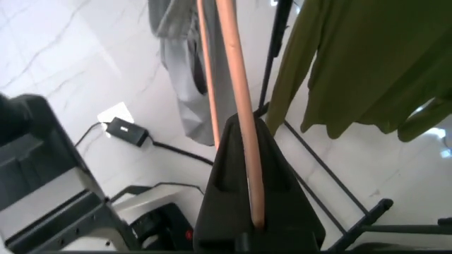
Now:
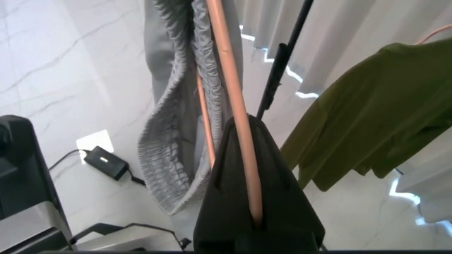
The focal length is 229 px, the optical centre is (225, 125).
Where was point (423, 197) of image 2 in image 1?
[448, 131]
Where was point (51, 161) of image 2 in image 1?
[78, 135]
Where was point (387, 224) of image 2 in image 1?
[409, 159]
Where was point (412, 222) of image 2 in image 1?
[436, 155]
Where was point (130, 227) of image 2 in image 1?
[158, 186]
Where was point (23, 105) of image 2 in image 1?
[39, 87]
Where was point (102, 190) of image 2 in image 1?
[128, 157]
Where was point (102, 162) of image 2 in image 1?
[122, 131]
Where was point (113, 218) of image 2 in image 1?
[142, 180]
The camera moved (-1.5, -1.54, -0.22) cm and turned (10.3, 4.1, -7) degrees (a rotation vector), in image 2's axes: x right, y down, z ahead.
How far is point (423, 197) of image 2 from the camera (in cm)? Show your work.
In image 1: (448, 131)
Lens distortion: too large to triangulate
Estimated depth ≈ 117.5 cm
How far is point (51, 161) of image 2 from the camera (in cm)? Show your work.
In image 1: (78, 135)
Lens distortion: small
Corrected for the turn = (78, 135) rotated by (-10.3, -4.1, 7) degrees = (48, 158)
Disparity in x = 48 - 51 = -3 px, too small to triangulate
Estimated depth ≈ 114.5 cm
